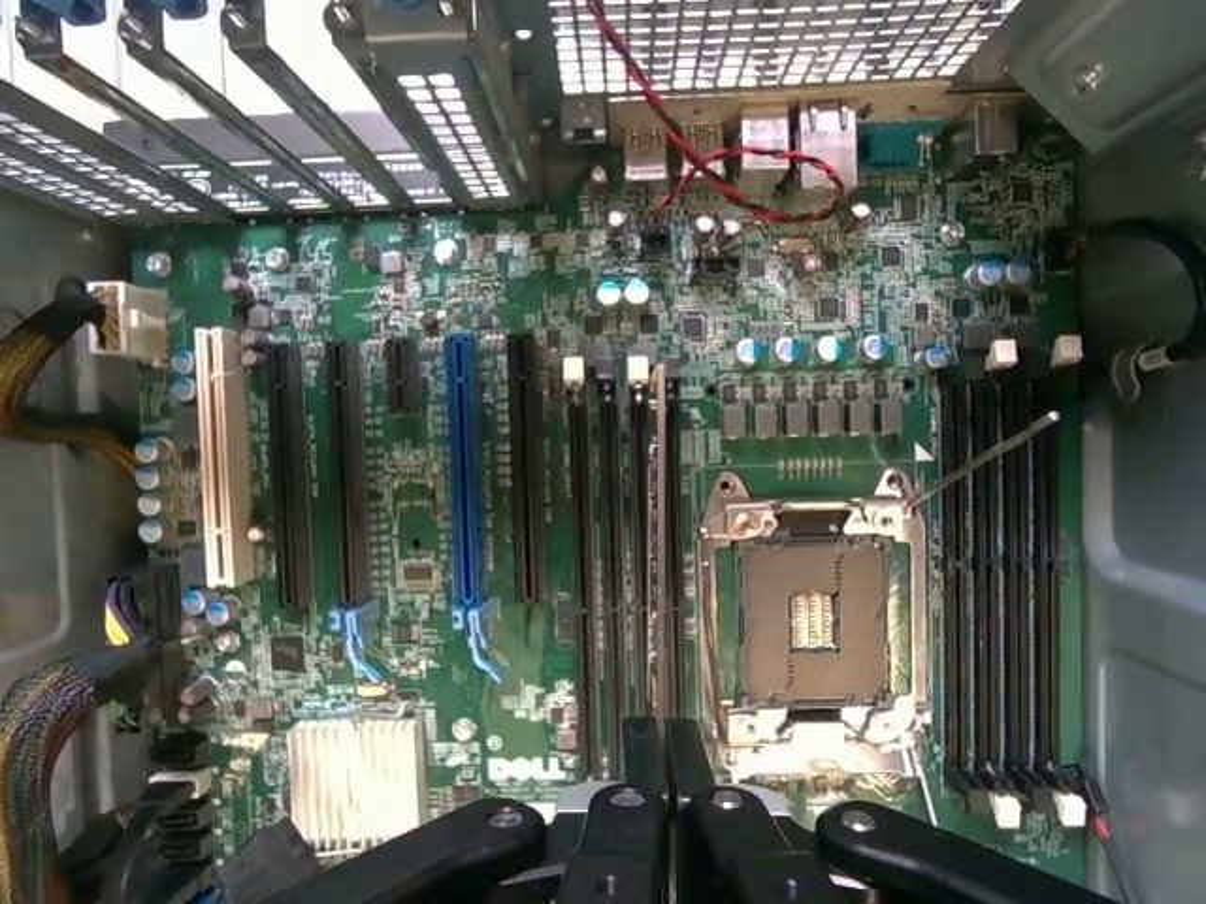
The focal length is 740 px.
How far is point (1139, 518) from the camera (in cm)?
22.6
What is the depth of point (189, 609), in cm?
25.2
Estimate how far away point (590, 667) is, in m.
0.255
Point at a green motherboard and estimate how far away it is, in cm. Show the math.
Position in the image: (651, 366)
Edges: (252, 526), (1077, 510)
Size in the image = sqrt((1077 - 252)^2 + (526 - 510)^2) = 825 px
True size ≈ 28.1 cm
Distance from the camera = focal length * true size / size in the image = 740 * 28.1 / 825 = 25.2 cm
